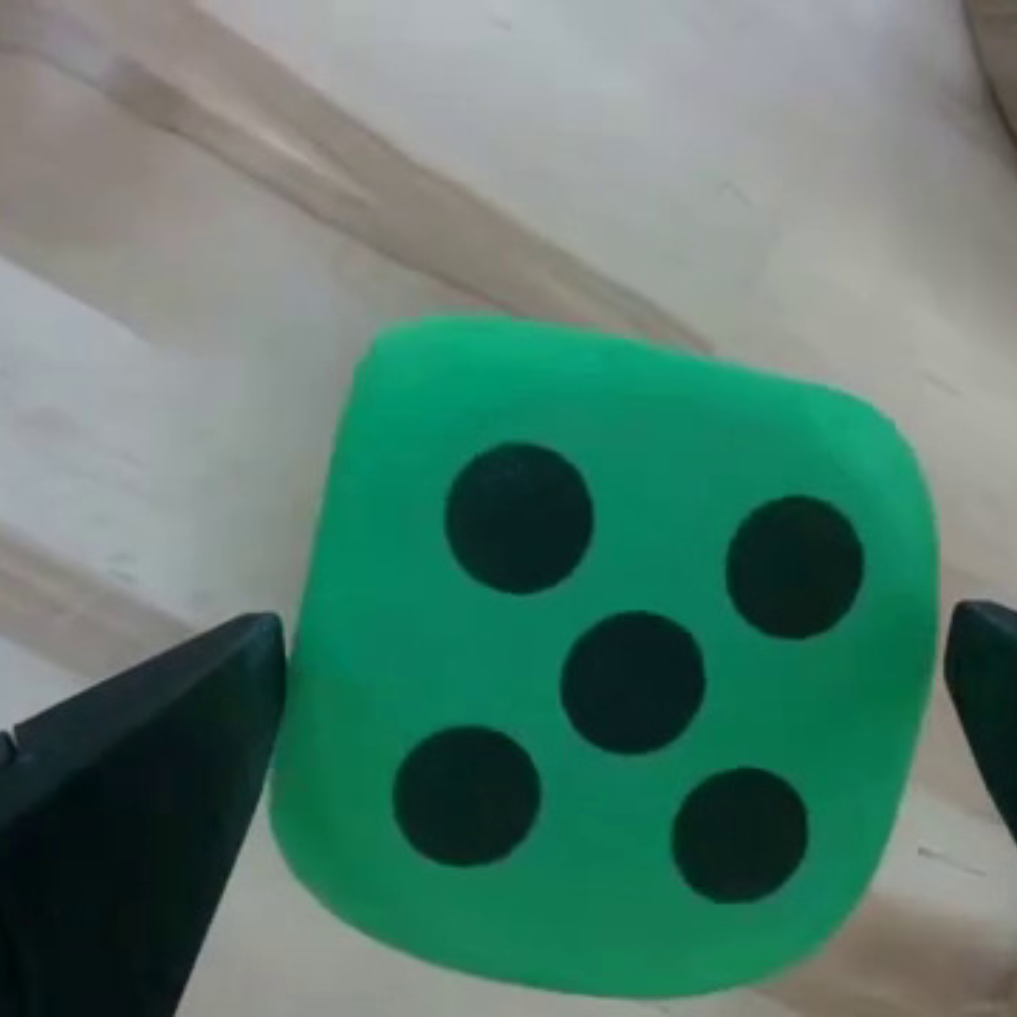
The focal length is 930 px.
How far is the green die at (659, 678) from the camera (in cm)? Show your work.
Physical span ~ 7.6 cm
Endpoints: (302, 607), (917, 730)
Apparent span = sqrt((917 - 302)**2 + (730 - 607)**2) = 627 px
Distance from the camera = focal length * physical span / apparent span = 930 * 7.6 / 627 = 11.3 cm
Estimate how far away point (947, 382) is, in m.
0.19
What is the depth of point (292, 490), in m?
0.18
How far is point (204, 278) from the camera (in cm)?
17.4
